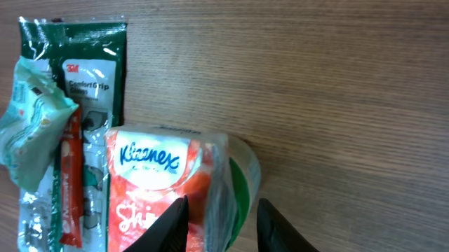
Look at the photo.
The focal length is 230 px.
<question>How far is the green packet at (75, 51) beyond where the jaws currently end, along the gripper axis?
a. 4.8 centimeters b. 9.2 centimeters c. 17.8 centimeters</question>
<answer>c</answer>
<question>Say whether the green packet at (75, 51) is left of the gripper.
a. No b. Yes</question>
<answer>b</answer>
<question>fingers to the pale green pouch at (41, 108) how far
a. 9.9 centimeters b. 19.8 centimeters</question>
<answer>b</answer>
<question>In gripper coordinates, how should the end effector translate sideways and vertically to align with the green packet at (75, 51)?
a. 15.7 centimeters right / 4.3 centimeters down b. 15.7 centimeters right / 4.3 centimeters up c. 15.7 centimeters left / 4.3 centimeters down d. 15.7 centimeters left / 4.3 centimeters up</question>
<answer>d</answer>
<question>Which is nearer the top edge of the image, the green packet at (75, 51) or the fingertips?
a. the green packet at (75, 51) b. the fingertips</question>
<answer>a</answer>
